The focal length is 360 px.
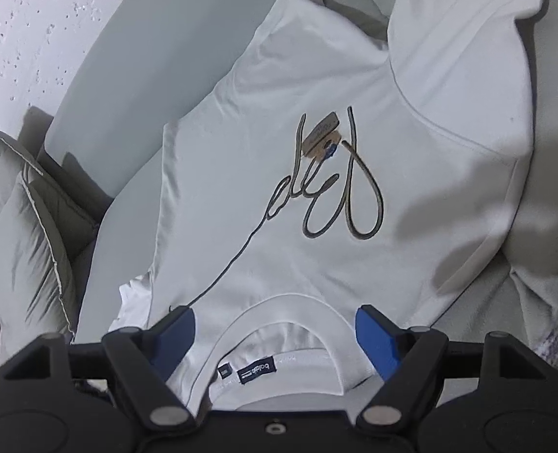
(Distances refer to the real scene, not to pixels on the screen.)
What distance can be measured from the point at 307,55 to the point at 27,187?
28.46 inches

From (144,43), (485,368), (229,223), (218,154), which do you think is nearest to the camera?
(485,368)

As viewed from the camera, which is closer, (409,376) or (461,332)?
(409,376)

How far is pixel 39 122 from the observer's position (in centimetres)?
86.4

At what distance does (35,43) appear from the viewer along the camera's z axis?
0.652 metres

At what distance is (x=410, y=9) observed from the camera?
0.242 m

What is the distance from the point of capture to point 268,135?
1.300ft

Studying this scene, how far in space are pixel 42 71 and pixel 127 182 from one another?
0.390 m

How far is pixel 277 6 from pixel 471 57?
0.384 m

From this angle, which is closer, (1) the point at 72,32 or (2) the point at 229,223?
(2) the point at 229,223

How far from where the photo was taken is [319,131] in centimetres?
32.1

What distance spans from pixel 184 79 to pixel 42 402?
643 mm

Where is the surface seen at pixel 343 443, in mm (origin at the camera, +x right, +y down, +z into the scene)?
(11, 35, 51)

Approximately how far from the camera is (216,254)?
365 mm

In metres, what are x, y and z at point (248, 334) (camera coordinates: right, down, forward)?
(-0.023, 0.081, 0.264)

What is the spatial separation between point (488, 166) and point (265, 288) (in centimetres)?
18.0

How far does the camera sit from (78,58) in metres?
0.713

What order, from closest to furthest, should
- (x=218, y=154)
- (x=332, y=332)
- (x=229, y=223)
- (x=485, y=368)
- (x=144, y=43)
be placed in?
(x=485, y=368), (x=332, y=332), (x=229, y=223), (x=218, y=154), (x=144, y=43)

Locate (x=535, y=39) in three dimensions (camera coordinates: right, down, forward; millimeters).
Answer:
(146, -108, 149)

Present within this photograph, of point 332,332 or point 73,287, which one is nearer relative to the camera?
point 332,332

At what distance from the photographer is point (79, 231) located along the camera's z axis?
0.885 meters

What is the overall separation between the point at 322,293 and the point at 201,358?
13.4 cm

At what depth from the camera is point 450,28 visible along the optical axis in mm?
217
